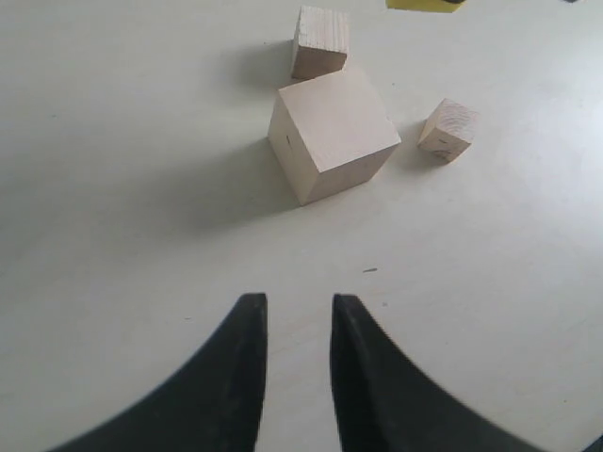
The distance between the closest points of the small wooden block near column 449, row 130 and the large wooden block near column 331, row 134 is 0.066 m.
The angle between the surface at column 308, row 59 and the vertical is 0°.
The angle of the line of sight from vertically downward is 21°.
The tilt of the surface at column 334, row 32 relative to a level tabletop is 3°.
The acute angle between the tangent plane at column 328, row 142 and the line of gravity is 89°.
